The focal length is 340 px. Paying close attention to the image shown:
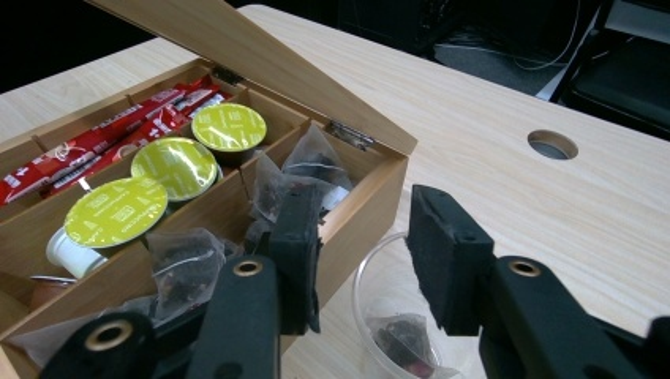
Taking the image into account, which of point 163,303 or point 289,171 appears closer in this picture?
point 163,303

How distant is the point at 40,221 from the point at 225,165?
0.371 feet

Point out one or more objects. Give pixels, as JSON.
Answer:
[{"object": "clear plastic cup", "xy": [380, 316]}, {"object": "dark tea bag", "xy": [398, 338]}]

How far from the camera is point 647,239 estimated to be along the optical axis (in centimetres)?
28.1

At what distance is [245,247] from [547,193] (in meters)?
0.272

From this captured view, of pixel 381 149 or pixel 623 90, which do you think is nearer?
pixel 381 149

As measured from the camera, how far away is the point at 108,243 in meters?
0.174

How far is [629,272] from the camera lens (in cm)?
26.0

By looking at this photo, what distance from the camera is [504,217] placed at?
0.295 meters

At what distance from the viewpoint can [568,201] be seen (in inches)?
12.15

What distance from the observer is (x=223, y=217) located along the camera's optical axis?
228 mm

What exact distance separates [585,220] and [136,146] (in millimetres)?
364

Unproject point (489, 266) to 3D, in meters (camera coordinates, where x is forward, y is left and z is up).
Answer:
(0.072, -0.033, -0.016)

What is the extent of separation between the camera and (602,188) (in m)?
0.321

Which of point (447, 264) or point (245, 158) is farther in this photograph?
point (245, 158)

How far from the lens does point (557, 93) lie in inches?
38.04

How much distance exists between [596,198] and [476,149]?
114 millimetres

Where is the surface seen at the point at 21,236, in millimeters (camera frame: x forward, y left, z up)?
(199, 182, -27)
